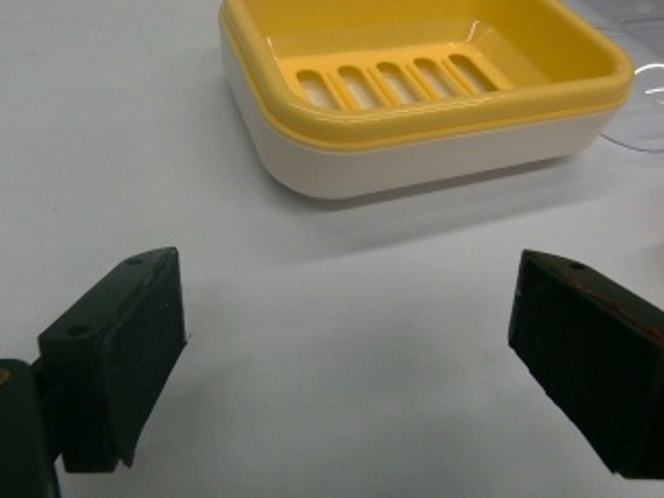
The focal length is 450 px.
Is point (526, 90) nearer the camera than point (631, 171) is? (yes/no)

yes

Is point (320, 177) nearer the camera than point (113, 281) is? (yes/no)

no

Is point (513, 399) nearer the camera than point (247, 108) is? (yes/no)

yes

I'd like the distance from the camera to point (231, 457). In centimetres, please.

10 centimetres

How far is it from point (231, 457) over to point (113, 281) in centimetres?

5 centimetres

